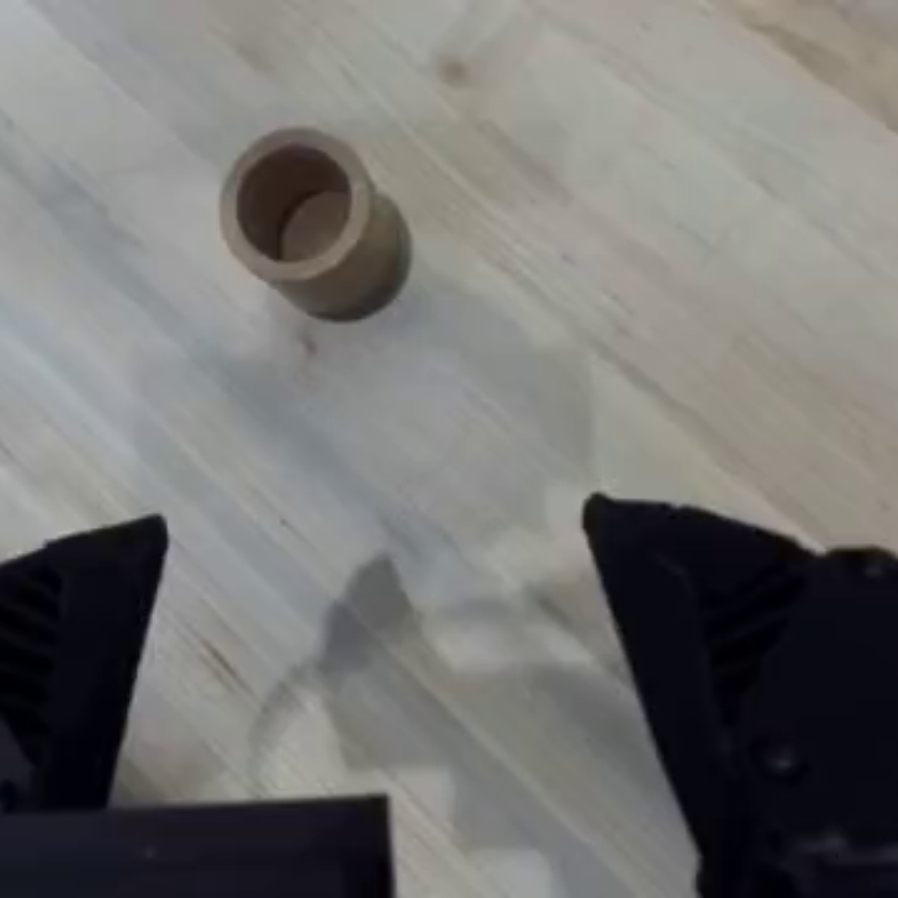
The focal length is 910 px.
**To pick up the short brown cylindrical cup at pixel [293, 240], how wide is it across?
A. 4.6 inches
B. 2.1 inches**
B

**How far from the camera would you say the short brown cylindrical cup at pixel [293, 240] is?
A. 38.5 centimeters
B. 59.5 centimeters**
A

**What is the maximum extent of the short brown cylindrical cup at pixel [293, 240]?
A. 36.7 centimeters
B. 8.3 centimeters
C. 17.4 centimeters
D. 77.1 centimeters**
B

